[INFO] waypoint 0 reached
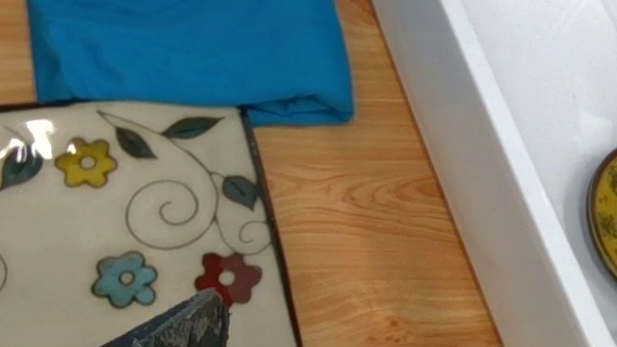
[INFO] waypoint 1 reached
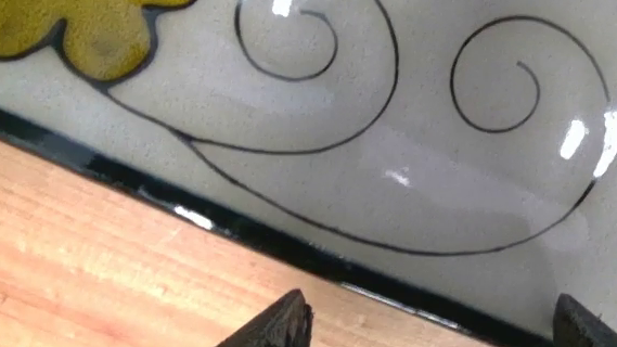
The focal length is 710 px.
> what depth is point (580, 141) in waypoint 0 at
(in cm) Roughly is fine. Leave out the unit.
55
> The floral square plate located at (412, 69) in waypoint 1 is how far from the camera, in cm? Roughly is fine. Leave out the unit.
14
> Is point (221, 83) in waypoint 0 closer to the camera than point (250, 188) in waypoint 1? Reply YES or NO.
NO
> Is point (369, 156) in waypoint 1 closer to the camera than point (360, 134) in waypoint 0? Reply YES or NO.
YES
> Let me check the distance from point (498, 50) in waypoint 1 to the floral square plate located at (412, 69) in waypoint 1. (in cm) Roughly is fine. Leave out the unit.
2
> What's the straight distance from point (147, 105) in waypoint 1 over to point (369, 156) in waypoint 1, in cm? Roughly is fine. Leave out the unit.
4
